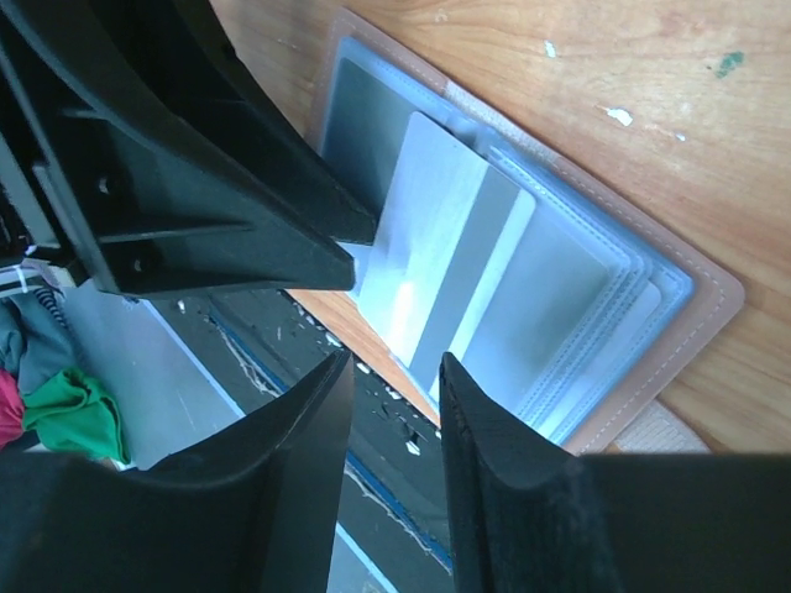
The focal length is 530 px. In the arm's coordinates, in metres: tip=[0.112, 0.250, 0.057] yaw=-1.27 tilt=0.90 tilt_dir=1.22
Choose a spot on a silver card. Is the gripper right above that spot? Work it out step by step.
Silver card: pixel (438, 247)
Where the gripper would land: (472, 325)
Gap right in the picture ~ -0.015 m
Gap up in the picture ~ 0.023 m
Picture right, in the arm's axes = (cos(yaw), sin(yaw)) = (cos(-1.27), sin(-1.27)) = (0.296, -0.955)
Picture up, in the arm's axes = (-sin(yaw), cos(yaw)) = (0.955, 0.296)
Move = gap right * picture right + gap up * picture up = -0.015 * (0.296, -0.955) + 0.023 * (0.955, 0.296) = (0.018, 0.021) m
New position = tip + move = (0.112, 0.250) + (0.018, 0.021) = (0.130, 0.271) m
Length of the move = sqrt(0.018**2 + 0.021**2) = 0.028 m
Lined up (within 0.02 m)? 0.028 >= 0.02, so no
